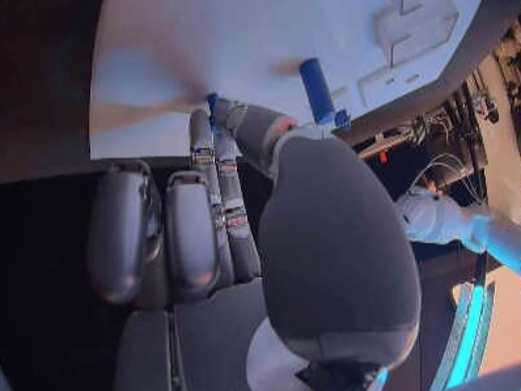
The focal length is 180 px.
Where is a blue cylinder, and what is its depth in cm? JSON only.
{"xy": [317, 90], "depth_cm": 11.5}
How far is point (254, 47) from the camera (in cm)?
10.7
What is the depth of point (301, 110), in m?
0.22
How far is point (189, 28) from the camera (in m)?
0.08
